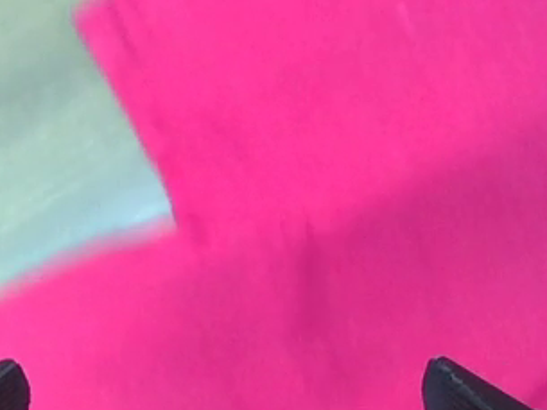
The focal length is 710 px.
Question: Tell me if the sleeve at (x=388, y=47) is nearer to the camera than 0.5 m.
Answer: yep

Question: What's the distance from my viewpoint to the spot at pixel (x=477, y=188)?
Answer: 0.257 m

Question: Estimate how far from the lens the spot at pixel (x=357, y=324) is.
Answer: 0.265 m

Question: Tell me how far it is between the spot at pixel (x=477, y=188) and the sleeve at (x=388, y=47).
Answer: 0.060 m

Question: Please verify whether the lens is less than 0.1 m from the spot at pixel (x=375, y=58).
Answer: nope

